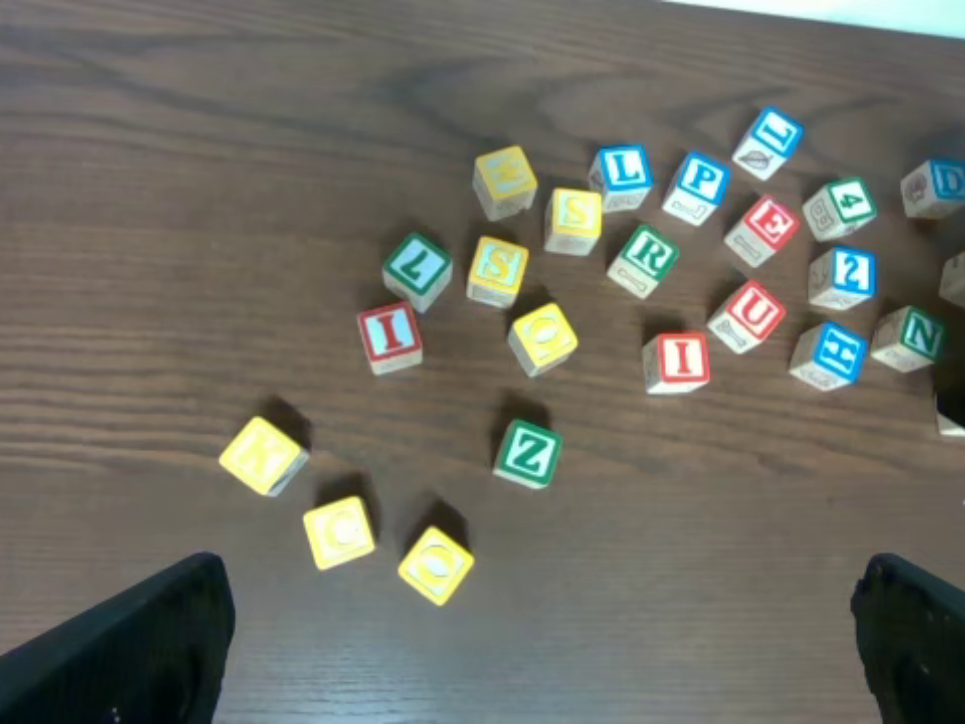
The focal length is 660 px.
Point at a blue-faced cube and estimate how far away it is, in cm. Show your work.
Position in the image: (620, 177)
Endpoints: (618, 148), (623, 210)
Size in the image = √((623 − 618)² + (210 − 148)²) = 62 px
True size ≈ 3.9 cm
Depth = focal length × true size / size in the image = 660 × 3.9 / 62 = 41.5 cm
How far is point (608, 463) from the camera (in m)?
0.397
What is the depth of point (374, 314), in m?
0.365
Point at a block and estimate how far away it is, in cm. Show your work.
Position in the image: (437, 564)
Endpoints: (418, 589), (454, 541)
Size in the image = √((454 − 418)² + (589 − 541)²) = 60 px
True size ≈ 3.0 cm
Depth = focal length × true size / size in the image = 660 × 3.0 / 60 = 33.0 cm
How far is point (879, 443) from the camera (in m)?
0.430
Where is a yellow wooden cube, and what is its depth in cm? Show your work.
Position in the image: (338, 529)
Endpoints: (310, 542), (368, 523)
Size in the image = √((368 − 310)² + (542 − 523)²) = 61 px
True size ≈ 3.0 cm
Depth = focal length × true size / size in the image = 660 × 3.0 / 61 = 32.5 cm
